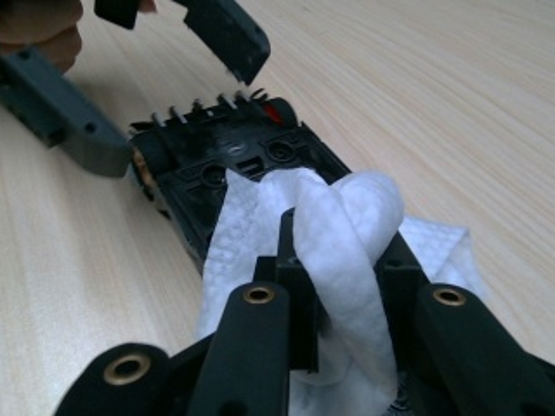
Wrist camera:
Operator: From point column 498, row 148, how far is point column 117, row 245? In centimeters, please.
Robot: 19.8 centimeters.
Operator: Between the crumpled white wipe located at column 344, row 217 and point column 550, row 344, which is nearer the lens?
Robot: The crumpled white wipe located at column 344, row 217.
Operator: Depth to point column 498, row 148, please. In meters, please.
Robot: 0.200 meters.
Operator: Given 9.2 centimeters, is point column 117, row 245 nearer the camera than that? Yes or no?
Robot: No.
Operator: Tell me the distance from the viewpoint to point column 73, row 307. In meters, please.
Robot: 0.140 meters.
